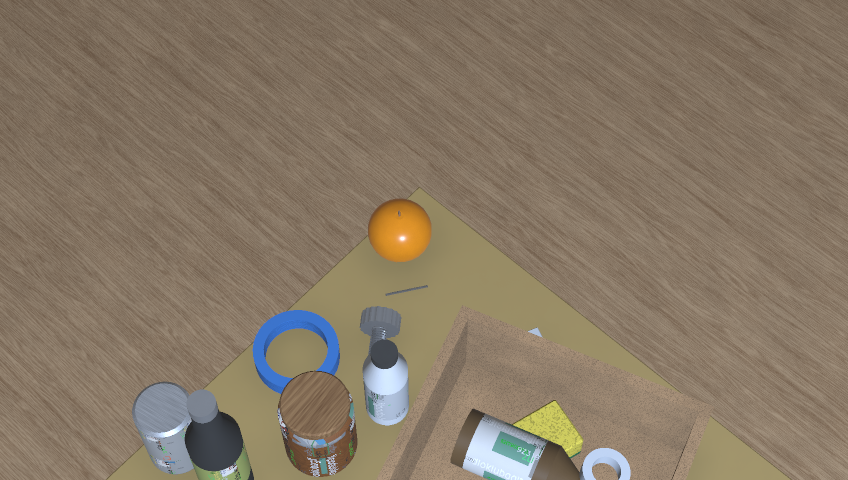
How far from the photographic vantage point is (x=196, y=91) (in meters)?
2.792

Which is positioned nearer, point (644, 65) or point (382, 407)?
point (382, 407)

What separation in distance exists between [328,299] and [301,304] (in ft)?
0.110

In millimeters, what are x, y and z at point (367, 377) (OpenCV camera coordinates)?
(-63, 153, 1660)

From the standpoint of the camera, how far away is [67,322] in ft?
8.399

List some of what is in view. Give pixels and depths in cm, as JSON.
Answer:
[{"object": "bottle", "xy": [386, 383], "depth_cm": 165.3}, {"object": "can", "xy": [164, 425], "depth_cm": 162.0}]

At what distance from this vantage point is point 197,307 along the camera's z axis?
101.31 inches

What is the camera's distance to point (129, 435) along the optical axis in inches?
96.83

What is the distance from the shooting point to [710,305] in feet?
8.442

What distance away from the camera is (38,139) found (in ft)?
8.992

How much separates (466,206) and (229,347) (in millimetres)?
491

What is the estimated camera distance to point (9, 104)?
2779 millimetres

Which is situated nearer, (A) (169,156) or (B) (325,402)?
(B) (325,402)

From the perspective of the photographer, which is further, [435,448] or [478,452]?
[435,448]

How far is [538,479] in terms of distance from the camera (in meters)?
1.614

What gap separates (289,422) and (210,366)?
3.041 feet

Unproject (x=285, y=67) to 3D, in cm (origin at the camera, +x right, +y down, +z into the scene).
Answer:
(-26.1, -32.5, 281.8)
